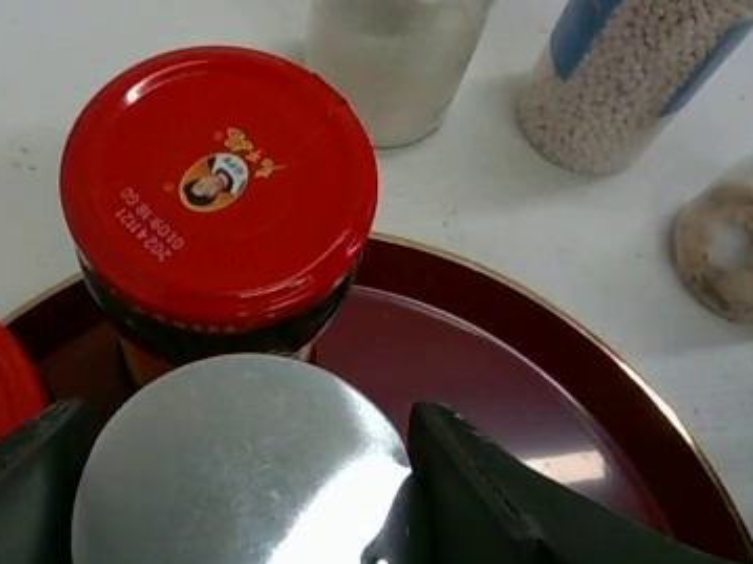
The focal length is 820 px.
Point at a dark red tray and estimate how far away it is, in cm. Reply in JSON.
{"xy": [433, 328], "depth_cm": 30.7}
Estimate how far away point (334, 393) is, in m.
0.126
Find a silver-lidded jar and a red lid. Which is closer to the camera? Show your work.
Silver-lidded jar: pixel (252, 539), depth ≈ 11.5 cm
Red lid: pixel (219, 170), depth ≈ 16.9 cm
Depths: 11.5 < 16.9
Answer: silver-lidded jar
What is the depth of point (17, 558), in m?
0.110
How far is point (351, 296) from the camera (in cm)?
30.9
